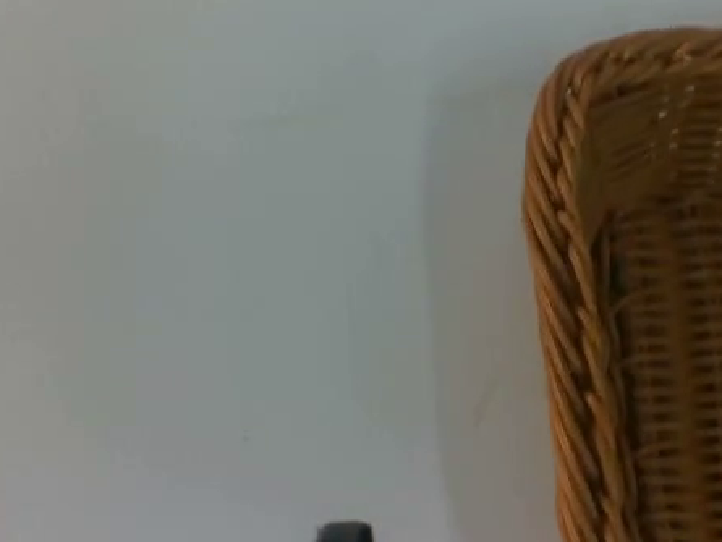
Q: Looking at this photo, what's the depth of the point at (439, 224)? Answer in a sentence.
A: The depth is 32.4 cm.
Q: 10 cm: is the point at (706, 21) farther than that from the camera?
A: Yes.
Q: Is the point at (146, 345) less than 20 cm away from where the picture was taken?
A: No.
Q: Next, the distance between the point at (174, 423) and the point at (120, 537). Tell me briefly.
A: Looks like 3.6 cm.
Q: Is the point at (120, 537) nearer to the camera than the point at (601, 372), or the other way round? Answer in a sentence.
A: The point at (601, 372) is in front.
